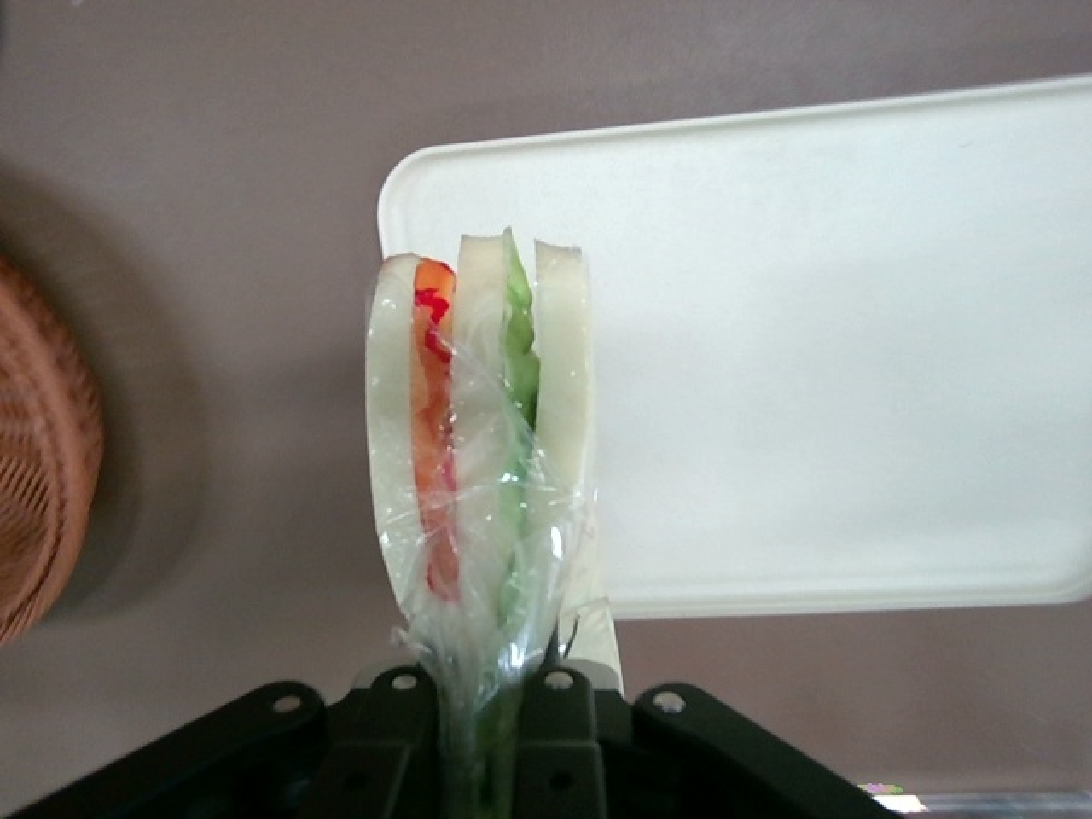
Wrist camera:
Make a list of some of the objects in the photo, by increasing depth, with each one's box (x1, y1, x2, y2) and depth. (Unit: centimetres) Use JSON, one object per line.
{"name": "brown wicker basket", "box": [0, 258, 104, 645], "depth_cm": 32.6}
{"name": "white rectangular tray", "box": [379, 77, 1092, 618], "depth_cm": 33.8}

